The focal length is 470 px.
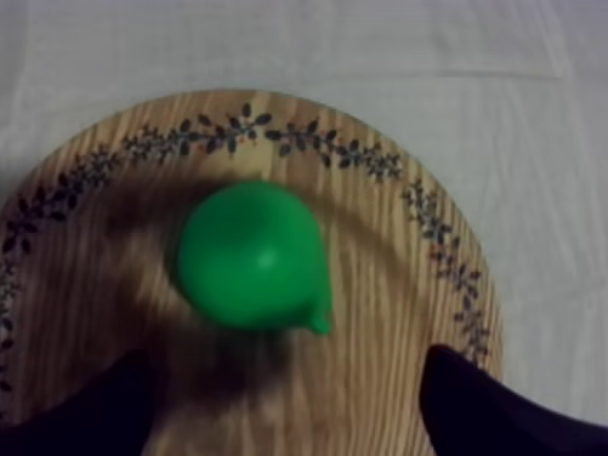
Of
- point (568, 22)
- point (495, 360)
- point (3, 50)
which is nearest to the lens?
point (3, 50)

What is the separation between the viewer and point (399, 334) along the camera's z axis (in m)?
0.271

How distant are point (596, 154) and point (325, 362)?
0.274 meters

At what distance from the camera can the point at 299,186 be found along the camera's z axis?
26.5 centimetres

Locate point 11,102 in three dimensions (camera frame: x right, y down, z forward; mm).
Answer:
(-172, -76, 232)

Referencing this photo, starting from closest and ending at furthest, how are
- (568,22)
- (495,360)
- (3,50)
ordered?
(3,50), (495,360), (568,22)

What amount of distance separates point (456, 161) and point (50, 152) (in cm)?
24.9

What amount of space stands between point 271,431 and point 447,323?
0.123m

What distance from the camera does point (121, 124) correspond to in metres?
0.246

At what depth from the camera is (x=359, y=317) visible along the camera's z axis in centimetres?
26.6

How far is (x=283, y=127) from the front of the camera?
26.6 cm

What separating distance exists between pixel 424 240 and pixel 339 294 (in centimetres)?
6.2

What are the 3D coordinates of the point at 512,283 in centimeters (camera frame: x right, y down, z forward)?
(14.2, 3.7, 29.5)

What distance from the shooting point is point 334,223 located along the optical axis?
0.877 feet

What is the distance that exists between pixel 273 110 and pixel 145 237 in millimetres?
102

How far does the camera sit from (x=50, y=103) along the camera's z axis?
0.237 m

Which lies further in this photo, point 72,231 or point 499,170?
point 499,170

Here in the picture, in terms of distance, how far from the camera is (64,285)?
23.2cm

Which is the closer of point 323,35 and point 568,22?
point 323,35

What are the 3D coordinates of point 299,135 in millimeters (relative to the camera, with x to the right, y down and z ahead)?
(-3, -53, 268)

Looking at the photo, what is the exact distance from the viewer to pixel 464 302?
280mm

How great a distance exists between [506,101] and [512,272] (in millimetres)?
121
